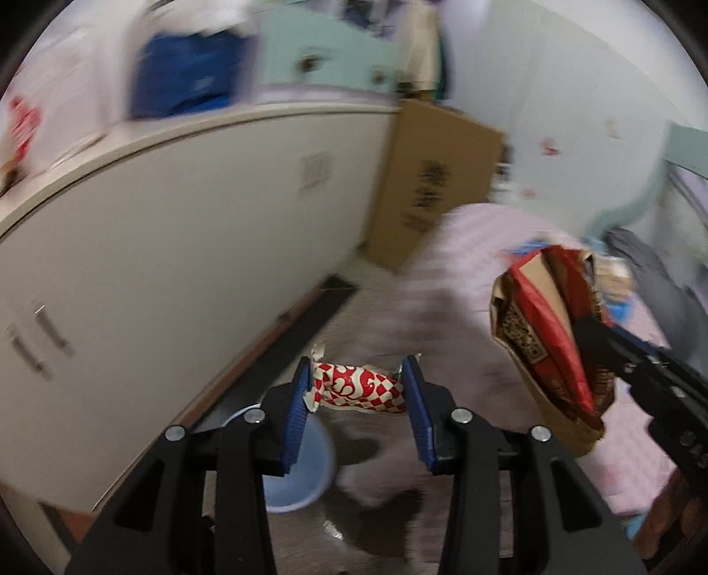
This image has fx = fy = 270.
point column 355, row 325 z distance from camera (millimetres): 1100
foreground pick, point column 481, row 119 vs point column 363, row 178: point column 363, row 178
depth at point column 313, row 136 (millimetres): 622
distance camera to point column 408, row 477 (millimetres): 276
